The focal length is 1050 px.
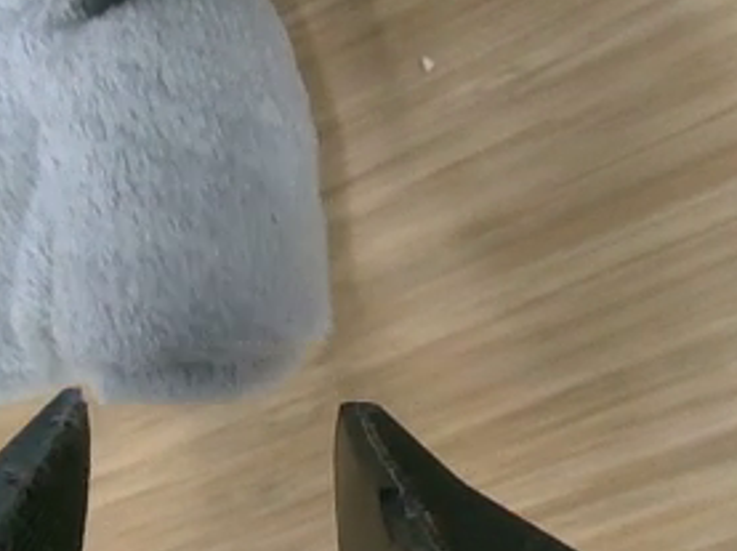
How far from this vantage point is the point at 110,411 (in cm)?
20.5

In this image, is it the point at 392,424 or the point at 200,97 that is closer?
the point at 392,424

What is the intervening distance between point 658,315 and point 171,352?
84 millimetres

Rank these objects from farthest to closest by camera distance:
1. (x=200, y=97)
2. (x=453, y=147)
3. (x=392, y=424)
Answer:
(x=453, y=147)
(x=200, y=97)
(x=392, y=424)

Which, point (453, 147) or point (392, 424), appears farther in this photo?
point (453, 147)

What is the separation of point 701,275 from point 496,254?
3.5 cm

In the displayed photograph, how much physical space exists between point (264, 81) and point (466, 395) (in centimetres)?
6.7

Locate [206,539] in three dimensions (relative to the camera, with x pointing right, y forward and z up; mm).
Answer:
(-32, 202, -52)

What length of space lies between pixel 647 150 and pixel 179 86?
81 millimetres

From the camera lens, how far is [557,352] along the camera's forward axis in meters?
0.190

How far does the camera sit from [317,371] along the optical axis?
0.197m

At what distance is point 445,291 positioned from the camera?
7.60 inches

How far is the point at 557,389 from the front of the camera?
0.190 m

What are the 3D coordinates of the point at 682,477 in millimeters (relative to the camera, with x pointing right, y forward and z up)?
(54, 187, -35)

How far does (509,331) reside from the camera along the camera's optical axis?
19.1cm

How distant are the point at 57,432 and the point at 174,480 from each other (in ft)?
0.260

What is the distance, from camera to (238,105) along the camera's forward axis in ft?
0.570

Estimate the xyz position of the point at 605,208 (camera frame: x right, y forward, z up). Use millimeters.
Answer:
(41, 188, 11)

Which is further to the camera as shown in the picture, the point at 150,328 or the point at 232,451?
the point at 232,451

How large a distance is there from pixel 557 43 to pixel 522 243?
35 mm

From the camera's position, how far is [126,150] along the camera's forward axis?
173mm

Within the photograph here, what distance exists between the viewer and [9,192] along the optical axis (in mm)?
190

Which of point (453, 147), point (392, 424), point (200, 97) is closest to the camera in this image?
point (392, 424)
